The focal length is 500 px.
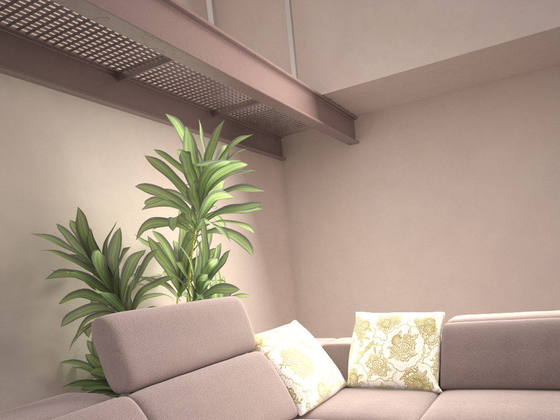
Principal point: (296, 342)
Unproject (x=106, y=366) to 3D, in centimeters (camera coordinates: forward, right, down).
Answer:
(160, -61, 8)

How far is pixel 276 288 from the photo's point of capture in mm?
4307

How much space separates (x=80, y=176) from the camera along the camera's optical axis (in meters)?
2.56

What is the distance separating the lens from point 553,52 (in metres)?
3.14

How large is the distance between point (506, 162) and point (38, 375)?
3.37 meters

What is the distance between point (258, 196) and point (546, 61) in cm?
222

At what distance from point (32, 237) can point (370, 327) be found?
172 centimetres

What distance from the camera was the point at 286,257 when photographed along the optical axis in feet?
14.7

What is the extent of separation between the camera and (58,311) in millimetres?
2429

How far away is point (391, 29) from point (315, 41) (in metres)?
0.54

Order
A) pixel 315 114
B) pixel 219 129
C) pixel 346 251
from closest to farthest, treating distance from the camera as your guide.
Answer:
pixel 219 129, pixel 315 114, pixel 346 251

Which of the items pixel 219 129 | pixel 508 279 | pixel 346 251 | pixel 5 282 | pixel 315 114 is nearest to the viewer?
pixel 5 282

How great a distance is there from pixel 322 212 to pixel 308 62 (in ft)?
3.95

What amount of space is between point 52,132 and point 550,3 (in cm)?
278

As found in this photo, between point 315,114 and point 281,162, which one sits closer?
point 315,114

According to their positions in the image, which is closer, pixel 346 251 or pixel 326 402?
pixel 326 402

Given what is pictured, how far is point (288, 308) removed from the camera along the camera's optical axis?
4477mm

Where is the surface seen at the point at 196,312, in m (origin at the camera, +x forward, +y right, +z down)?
(1.94, -0.39, -0.12)

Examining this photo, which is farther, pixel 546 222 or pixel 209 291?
pixel 546 222

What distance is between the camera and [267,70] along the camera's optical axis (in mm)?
2864

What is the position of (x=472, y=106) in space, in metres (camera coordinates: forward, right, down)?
(3.65, 1.30, -1.74)

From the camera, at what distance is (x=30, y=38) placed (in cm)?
230

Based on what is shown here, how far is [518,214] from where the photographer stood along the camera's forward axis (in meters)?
3.64
